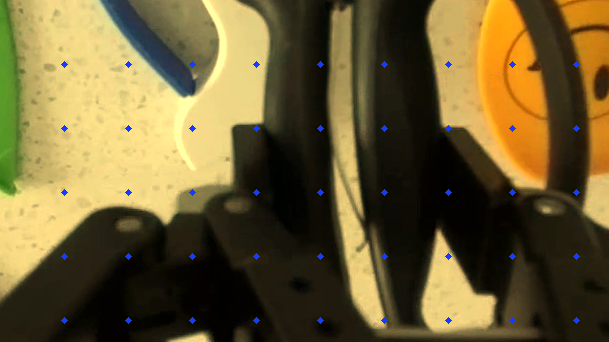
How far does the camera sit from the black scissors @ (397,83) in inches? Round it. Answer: I'd estimate 6 in.
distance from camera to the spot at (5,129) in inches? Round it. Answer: Roughly 10 in from the viewpoint.
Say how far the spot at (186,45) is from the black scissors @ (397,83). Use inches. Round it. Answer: About 4 in.
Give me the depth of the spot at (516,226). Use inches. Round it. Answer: The camera is 5 in from the spot at (516,226).
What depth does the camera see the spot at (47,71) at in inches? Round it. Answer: The spot at (47,71) sits about 9 in away.
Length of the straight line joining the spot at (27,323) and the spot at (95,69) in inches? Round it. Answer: approx 6 in
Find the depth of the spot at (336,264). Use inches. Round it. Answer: It's about 6 in away.
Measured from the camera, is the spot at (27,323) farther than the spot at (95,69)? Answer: no
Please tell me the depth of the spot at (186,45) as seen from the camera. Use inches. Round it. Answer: It's 9 in away.
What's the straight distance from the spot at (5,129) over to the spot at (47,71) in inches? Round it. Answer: About 1 in apart.
